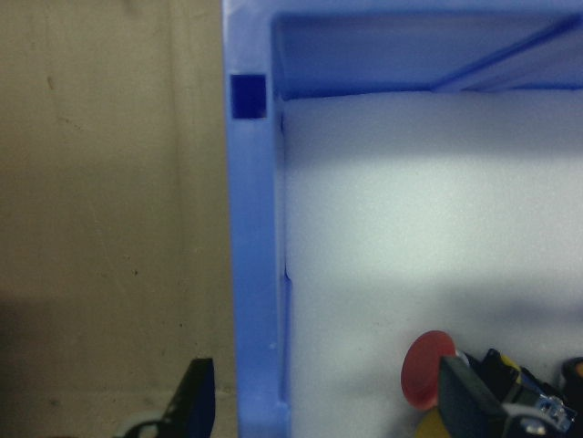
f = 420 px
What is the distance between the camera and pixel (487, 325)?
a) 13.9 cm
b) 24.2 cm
b
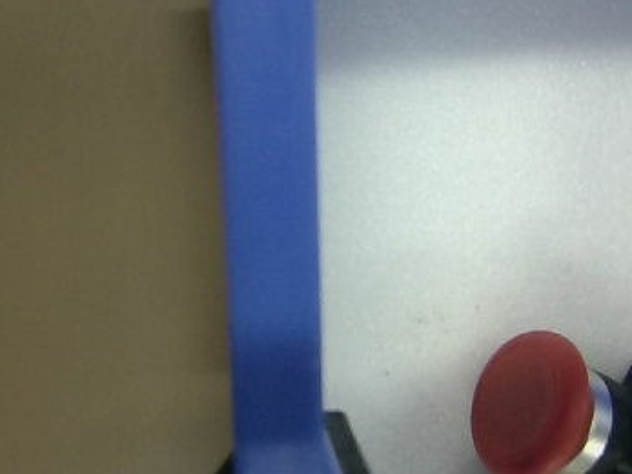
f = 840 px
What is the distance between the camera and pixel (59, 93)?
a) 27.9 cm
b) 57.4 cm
a
